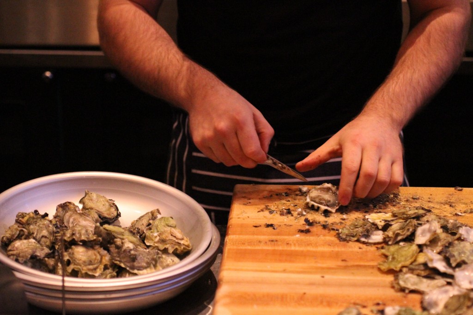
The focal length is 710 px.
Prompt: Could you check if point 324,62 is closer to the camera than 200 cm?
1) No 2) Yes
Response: 2

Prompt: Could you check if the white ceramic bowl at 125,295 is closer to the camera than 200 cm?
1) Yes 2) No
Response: 1

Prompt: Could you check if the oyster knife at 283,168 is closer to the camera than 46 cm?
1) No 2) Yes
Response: 1

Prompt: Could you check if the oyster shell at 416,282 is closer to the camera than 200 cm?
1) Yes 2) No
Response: 1

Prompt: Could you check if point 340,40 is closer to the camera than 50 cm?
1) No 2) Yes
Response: 1

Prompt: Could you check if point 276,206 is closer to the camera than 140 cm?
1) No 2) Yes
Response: 2

